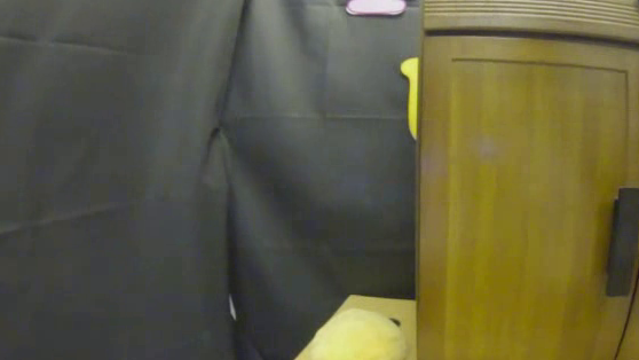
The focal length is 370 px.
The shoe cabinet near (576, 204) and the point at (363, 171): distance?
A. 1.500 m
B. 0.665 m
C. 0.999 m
B.

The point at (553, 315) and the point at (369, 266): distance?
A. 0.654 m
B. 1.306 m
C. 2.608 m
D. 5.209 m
A.

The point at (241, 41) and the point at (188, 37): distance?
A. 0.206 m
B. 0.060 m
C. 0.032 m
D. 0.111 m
A.

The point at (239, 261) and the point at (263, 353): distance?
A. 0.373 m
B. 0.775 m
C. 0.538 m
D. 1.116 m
A.

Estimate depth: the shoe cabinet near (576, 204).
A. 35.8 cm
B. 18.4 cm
A.

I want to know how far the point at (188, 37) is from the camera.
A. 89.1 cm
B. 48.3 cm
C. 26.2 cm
A.

